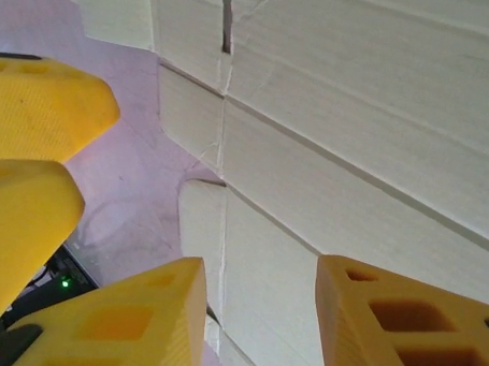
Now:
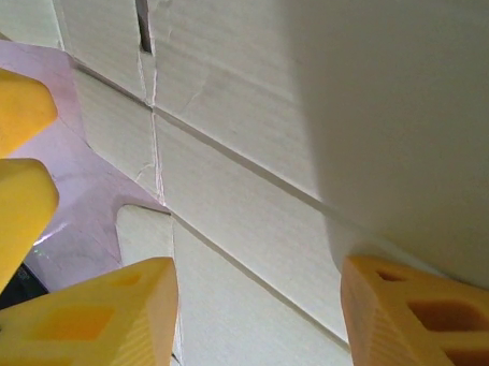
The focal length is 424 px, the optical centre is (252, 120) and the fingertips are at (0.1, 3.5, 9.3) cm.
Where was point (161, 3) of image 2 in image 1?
[244, 17]
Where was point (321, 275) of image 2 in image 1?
[346, 225]
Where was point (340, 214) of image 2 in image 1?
[365, 172]
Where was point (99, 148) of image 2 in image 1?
[171, 132]
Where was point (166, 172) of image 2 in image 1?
[227, 148]
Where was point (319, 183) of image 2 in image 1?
[351, 148]
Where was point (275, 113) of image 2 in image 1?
[322, 97]
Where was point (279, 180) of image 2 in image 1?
[321, 149]
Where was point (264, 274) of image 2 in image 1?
[303, 230]
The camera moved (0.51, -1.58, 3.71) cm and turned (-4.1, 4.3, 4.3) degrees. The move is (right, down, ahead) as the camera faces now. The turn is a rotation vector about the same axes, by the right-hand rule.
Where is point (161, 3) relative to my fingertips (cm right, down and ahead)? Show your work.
In image 1: (244, 17)
Lens distortion: small
Without the rotation = (244, 17) rotated by (4.1, -4.3, -4.3) degrees = (203, -14)
Disparity in x = 203 - 161 = 42 px
Pixels from centre = 203 - 252 = -49 px
Depth = (focal length * move right - pixels from centre * move ahead) / disparity = (424 * 0.51 - (-49) * 3.71) / 42 = (216.24 - (-181.79)) / 42 = 398.03 / 42 = 9.5 cm
Right of the camera = (x - centre x) * depth / focal length = (161 - 252) * 9.5 / 424 = -2.0 cm
Down from the camera = (y - centre y) * depth / focal length = (3 - 120) * 9.5 / 424 = -2.6 cm
Offset = (right, down, depth) - fingertips = (-2.0, -2.6, 9.5) - (0.1, 3.5, 9.3) = (-2.1, -6.1, 0.2) cm
If I closed now, would that point be between the fingertips? no
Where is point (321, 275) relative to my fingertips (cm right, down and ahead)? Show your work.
In image 1: (346, 225)
Lens distortion: small
Without the rotation = (346, 225) rotated by (4.1, -4.3, -4.3) degrees = (318, 186)
Disparity in y = 186 - 275 = -89 px
Pixels from centre = 186 - 120 = 66 px
Depth = (focal length * move down - pixels from centre * move ahead) / disparity = (424 * (-1.58) - 66 * 3.71) / (-89) = (-669.92 - 244.86) / (-89) = -914.78 / (-89) = 10.3 cm
Right of the camera = (x - centre x) * depth / focal length = (321 - 252) * 10.3 / 424 = 1.7 cm
Down from the camera = (y - centre y) * depth / focal length = (275 - 120) * 10.3 / 424 = 3.8 cm
Offset = (right, down, depth) - fingertips = (1.7, 3.8, 10.3) - (0.1, 3.5, 9.3) = (1.6, 0.3, 1.0) cm
If I closed now, would that point be between the fingertips? maybe
